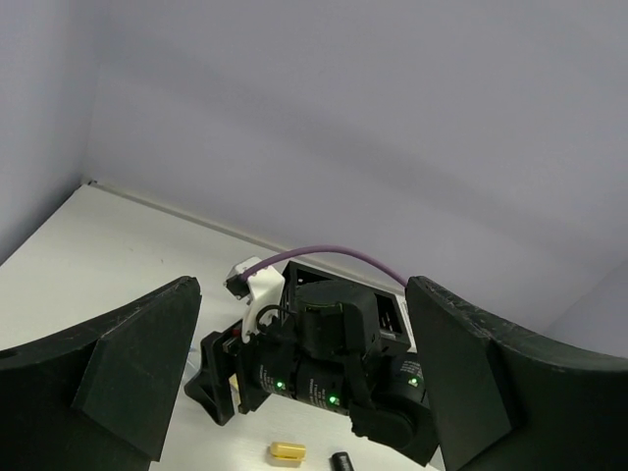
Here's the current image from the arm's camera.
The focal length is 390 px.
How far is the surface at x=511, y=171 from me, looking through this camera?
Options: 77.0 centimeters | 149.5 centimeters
77.0 centimeters

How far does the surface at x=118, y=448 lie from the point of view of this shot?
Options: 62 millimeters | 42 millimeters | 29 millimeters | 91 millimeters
91 millimeters

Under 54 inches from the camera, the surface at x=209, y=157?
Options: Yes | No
Yes

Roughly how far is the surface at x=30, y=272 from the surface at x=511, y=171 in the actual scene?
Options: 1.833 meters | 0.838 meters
0.838 meters

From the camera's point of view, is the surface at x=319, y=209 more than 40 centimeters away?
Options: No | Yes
Yes

